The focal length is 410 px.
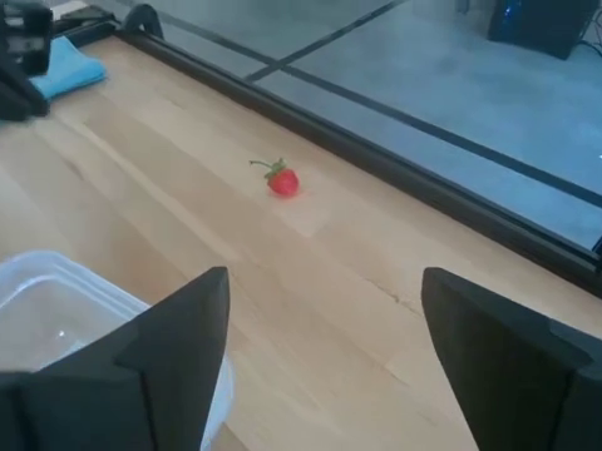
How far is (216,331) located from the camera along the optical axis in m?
0.089

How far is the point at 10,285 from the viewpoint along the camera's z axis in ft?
0.814

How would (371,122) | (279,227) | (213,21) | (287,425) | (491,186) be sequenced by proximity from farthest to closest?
(213,21) > (371,122) > (491,186) > (279,227) > (287,425)

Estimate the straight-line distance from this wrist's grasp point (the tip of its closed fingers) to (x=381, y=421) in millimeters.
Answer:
185

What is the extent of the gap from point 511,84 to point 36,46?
2.540m

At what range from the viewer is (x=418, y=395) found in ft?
0.877

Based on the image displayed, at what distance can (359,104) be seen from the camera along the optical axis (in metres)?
2.180

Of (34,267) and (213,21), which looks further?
(213,21)

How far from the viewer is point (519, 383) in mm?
70

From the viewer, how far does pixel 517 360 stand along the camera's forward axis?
7.1 cm

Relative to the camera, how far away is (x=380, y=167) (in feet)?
1.318

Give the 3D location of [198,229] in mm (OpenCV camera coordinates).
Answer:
(-92, 4, 365)

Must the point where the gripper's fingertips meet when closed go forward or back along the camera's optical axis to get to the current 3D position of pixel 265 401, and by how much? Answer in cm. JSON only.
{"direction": "forward", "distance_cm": 15.4}

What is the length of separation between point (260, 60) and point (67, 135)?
228.1cm

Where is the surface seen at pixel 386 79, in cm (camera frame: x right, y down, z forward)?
(49.5, -84.5, 237.1)

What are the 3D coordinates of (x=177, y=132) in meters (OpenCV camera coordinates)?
(-0.142, -0.107, 0.463)

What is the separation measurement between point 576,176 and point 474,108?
0.617 metres

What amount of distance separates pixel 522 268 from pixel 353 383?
0.563 ft

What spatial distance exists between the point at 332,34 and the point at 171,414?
305.3 cm

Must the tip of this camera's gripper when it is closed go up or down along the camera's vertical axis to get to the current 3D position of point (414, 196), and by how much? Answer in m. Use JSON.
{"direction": "up", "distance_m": 0.046}

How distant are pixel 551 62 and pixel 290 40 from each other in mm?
1629

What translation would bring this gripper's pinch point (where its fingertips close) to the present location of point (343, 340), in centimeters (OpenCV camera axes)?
(2.2, 6.4, 18.5)

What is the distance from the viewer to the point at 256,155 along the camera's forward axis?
434 millimetres

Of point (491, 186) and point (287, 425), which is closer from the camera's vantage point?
point (287, 425)

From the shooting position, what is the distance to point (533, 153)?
1895mm

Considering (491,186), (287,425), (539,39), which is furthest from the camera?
(539,39)

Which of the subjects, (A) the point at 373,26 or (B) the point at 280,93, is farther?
(A) the point at 373,26
